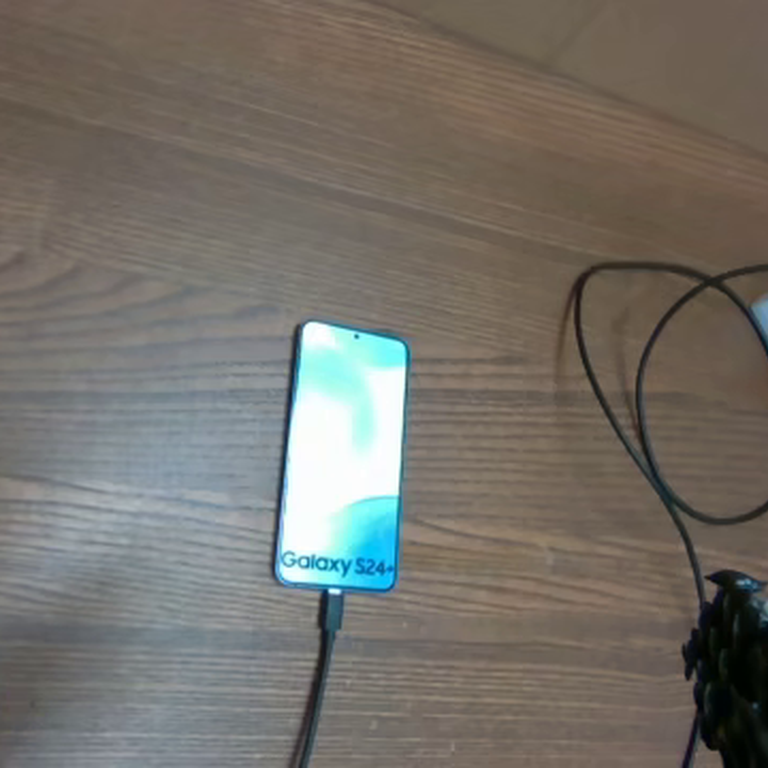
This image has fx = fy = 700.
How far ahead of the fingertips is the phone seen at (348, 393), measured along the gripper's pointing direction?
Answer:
31.1 cm forward.
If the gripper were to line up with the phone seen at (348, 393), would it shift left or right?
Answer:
Right, no doubt.
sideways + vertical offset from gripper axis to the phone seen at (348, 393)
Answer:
You'd move 1.8 cm right and 12.1 cm down.
